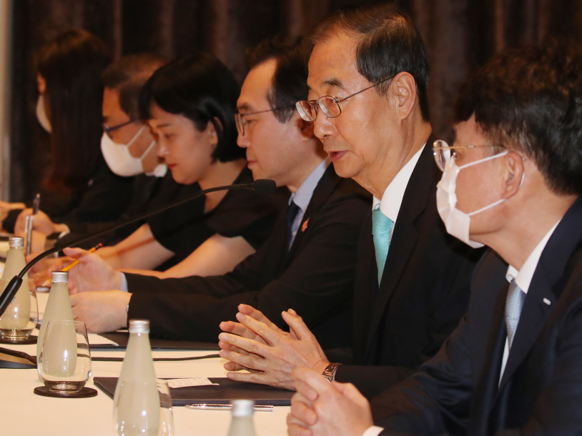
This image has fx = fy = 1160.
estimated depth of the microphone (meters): 1.55
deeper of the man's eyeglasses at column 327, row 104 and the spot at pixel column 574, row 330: man's eyeglasses at column 327, row 104
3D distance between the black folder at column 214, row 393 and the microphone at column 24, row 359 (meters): 0.28
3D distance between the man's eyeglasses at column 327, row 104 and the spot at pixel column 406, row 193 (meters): 0.18
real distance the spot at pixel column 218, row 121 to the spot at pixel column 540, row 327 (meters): 1.11
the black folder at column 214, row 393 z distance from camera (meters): 1.44
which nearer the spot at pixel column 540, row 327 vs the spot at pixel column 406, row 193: spot at pixel column 540, row 327
